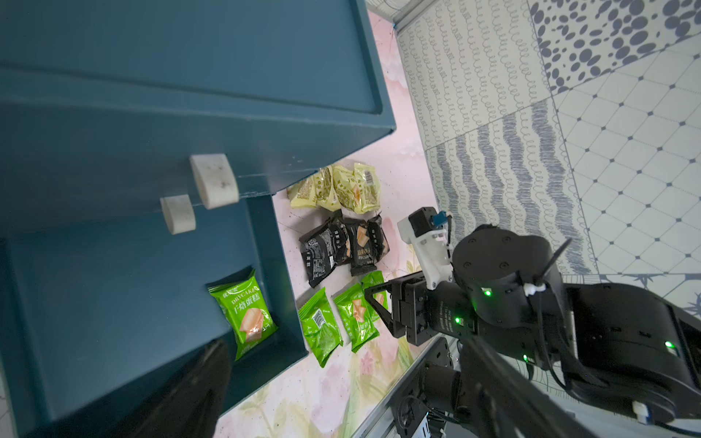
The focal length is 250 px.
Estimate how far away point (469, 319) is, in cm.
24.7
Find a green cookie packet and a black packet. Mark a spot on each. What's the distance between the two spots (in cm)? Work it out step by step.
Green cookie packet: pixel (320, 327), depth ≈ 32.3 cm
Black packet: pixel (380, 248), depth ≈ 41.7 cm
Gap across the image ≈ 12.6 cm
Depth gap = 41.7 - 32.3 = 9.4 cm
Total distance = sqrt(gap across the image^2 + depth gap^2) = sqrt(12.6^2 + 9.4^2) = 15.7 cm
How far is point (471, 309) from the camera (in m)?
0.248
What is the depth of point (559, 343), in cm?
19.4
